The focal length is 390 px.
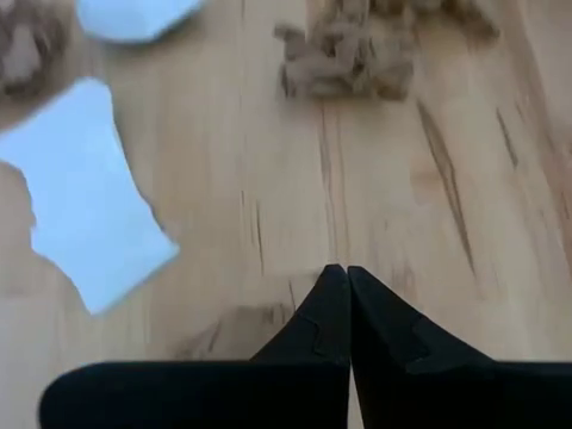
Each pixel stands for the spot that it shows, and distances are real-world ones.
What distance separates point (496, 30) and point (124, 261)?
9.76 inches

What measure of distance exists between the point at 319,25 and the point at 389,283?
0.478ft

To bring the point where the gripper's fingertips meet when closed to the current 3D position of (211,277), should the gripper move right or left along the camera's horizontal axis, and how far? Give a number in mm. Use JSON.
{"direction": "left", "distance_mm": 55}

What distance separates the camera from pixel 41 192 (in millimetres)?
207

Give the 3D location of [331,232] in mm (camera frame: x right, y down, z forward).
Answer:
(23, 9, 193)

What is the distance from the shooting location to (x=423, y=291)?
0.597 ft

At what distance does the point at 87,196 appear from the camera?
0.20 meters

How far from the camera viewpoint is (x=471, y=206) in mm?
193

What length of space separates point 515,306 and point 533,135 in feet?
0.32

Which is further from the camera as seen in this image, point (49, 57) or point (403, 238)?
point (49, 57)

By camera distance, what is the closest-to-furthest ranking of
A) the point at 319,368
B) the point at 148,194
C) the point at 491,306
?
the point at 319,368 < the point at 491,306 < the point at 148,194

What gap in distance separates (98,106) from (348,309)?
195 mm

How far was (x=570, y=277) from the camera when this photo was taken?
0.589 ft

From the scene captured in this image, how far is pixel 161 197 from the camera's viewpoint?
204 millimetres

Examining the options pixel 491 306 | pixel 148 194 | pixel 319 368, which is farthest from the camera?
pixel 148 194

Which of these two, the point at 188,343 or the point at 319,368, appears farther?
the point at 188,343

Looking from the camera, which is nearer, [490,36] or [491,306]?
[491,306]

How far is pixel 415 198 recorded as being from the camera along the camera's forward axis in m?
0.20

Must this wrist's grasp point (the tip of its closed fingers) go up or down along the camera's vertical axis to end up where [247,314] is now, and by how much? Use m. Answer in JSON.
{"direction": "down", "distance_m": 0.027}

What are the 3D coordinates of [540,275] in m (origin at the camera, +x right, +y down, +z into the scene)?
(0.126, 0.030, 0.181)

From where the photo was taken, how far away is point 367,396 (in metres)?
0.08

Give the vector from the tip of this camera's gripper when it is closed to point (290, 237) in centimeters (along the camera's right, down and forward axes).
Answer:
(-1.7, -0.9, 8.6)

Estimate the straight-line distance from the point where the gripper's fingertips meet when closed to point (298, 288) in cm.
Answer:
8.0

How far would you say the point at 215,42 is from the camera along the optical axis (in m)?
0.23

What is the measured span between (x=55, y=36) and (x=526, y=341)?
29.3 centimetres

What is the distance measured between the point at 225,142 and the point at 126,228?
0.07m

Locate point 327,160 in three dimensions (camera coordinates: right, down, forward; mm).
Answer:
(22, -29, 206)
